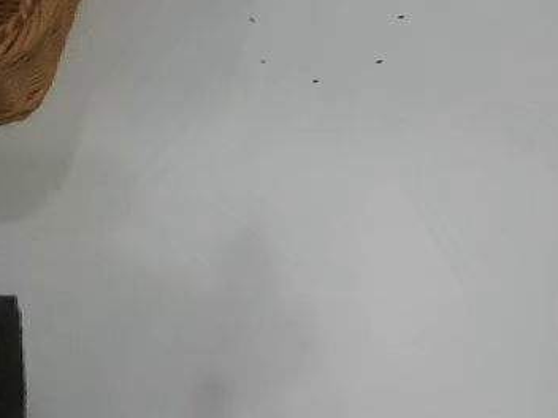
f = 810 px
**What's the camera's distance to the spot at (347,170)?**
41.2 cm

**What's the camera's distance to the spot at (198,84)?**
44.4 cm

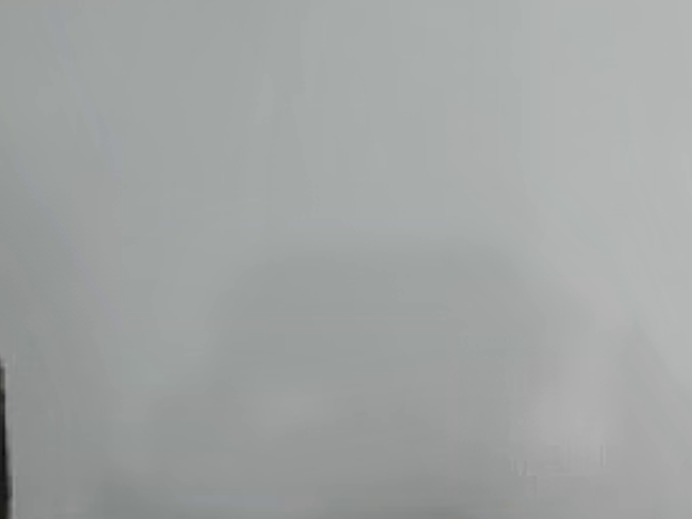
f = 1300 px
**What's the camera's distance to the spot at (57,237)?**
34.7 cm

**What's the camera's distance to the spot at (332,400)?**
35.2 cm

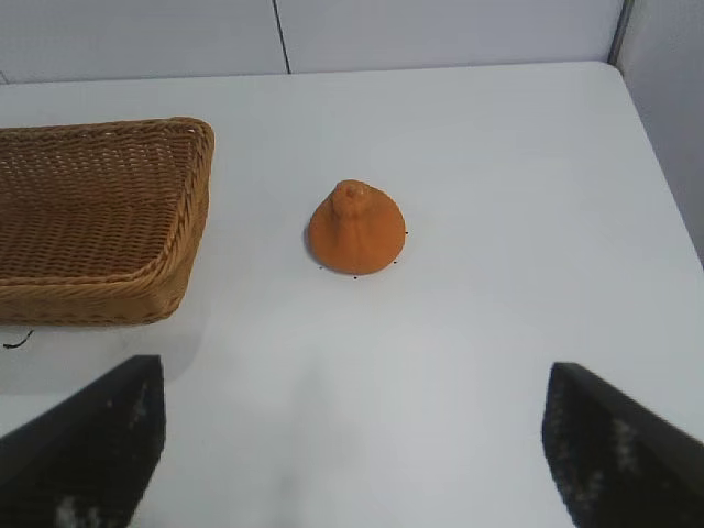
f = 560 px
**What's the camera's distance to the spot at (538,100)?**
61.8 cm

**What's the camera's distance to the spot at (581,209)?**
51.1 cm

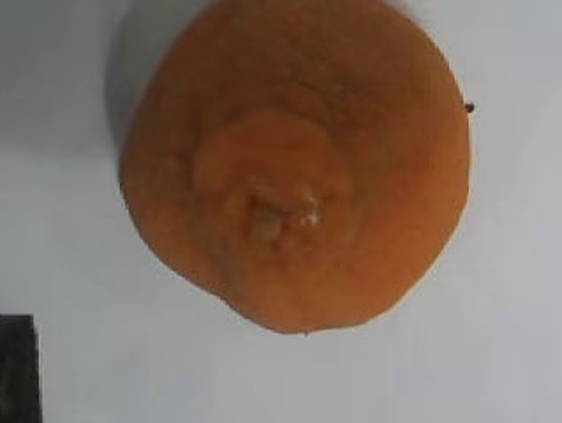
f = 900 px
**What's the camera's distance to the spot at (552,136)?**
24.4 cm

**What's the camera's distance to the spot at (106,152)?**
26.0 cm

